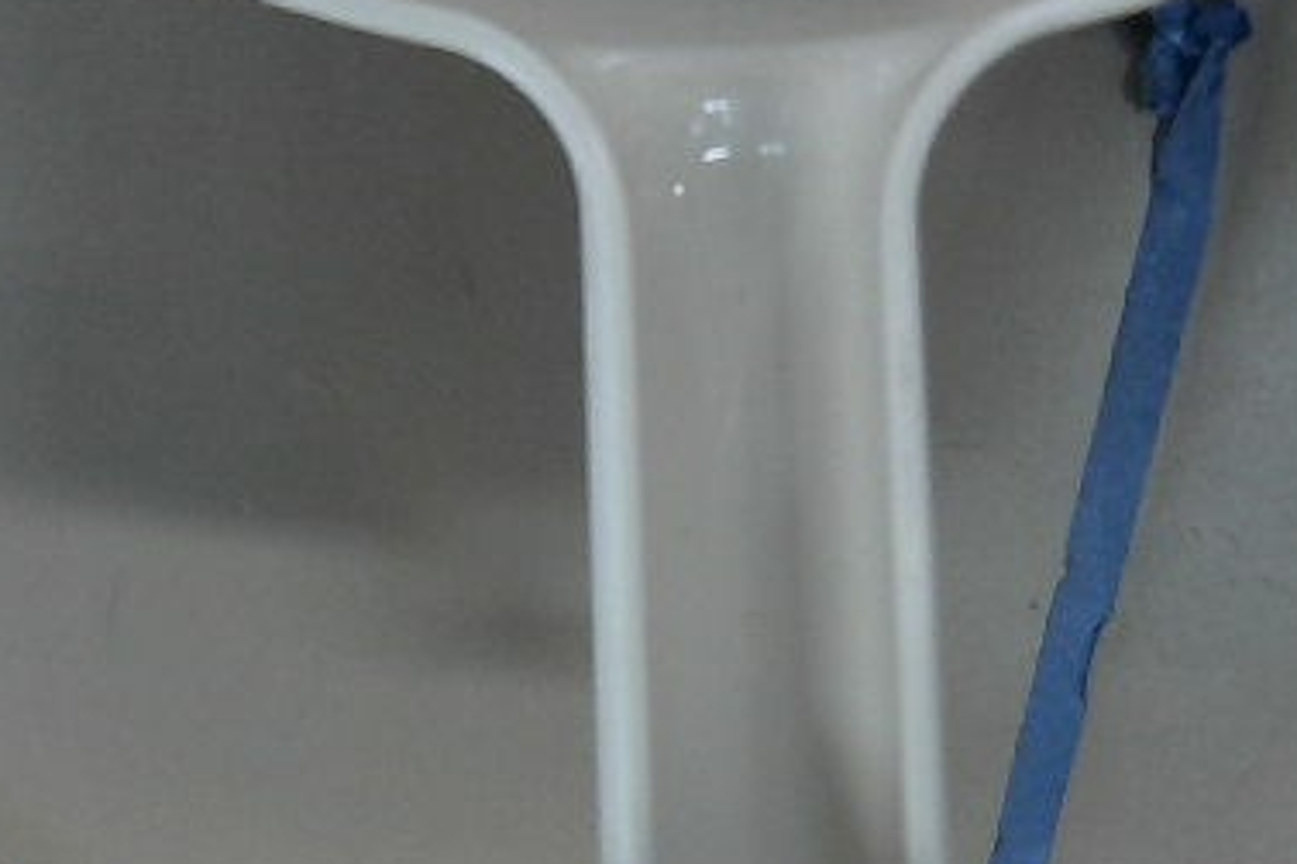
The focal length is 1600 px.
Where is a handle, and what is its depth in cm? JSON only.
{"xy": [772, 755], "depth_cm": 14.9}
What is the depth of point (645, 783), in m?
0.15
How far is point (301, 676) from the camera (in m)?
0.25
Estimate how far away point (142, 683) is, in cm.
25.3
